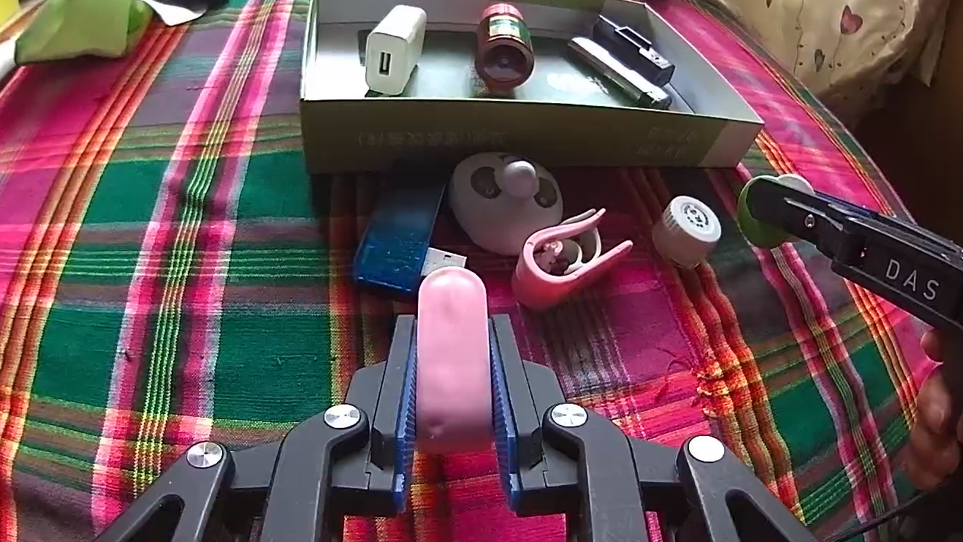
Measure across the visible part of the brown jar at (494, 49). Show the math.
Actual span: about 2.8 cm
Endpoints: (476, 53), (530, 42)
Span in pixels = sqrt((530 - 476)^2 + (53 - 42)^2) = 55 px
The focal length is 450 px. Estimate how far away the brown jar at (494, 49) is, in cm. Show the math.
Distance = focal length * actual span / span in pixels = 450 * 2.8 / 55 = 22.9 cm
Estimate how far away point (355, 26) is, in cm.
26.3
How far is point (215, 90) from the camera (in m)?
0.209
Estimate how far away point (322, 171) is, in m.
0.173
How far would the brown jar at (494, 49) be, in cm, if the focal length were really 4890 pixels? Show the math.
Distance = focal length * actual span / span in pixels = 4890 * 2.8 / 55 = 248.9 cm
